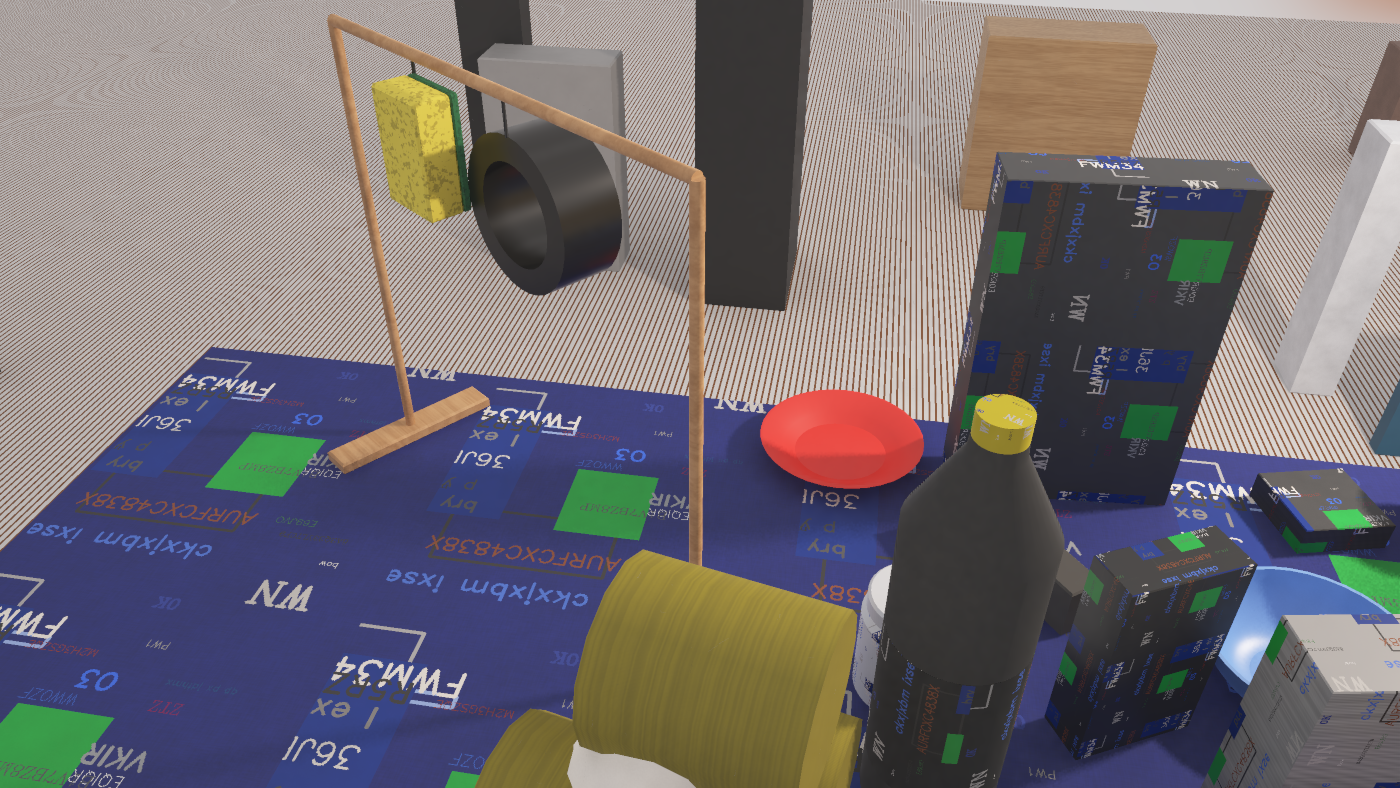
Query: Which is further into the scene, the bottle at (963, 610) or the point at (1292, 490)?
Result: point at (1292, 490)
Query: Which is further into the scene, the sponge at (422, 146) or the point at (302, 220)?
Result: point at (302, 220)
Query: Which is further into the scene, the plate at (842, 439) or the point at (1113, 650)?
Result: plate at (842, 439)
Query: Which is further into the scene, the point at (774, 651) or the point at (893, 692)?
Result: point at (893, 692)
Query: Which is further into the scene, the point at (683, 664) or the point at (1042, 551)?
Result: point at (1042, 551)
